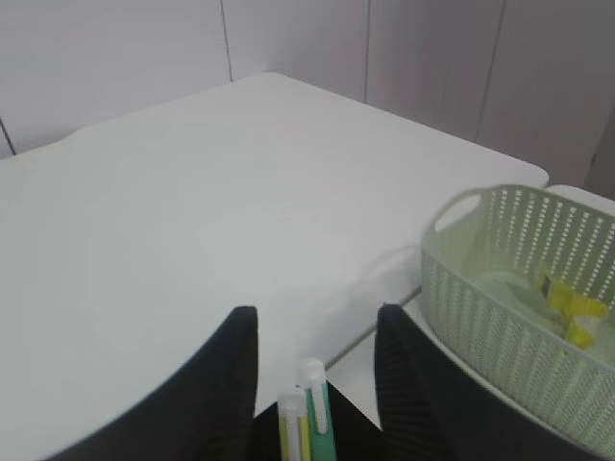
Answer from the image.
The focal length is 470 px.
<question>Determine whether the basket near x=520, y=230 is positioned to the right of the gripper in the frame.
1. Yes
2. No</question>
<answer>1</answer>
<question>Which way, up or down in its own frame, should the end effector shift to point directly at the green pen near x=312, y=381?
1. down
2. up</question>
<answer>1</answer>
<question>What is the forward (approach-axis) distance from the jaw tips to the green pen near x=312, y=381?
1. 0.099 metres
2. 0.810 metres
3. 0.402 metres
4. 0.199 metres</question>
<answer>1</answer>
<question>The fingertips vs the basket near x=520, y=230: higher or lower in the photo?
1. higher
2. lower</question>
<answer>2</answer>
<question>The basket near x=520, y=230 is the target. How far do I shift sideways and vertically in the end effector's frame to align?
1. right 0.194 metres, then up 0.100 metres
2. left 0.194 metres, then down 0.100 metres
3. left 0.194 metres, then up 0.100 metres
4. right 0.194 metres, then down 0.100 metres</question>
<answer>4</answer>
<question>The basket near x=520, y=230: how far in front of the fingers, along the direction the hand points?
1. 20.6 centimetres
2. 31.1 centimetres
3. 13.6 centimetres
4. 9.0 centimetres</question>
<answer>2</answer>
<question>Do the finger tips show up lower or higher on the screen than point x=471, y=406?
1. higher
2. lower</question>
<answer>1</answer>
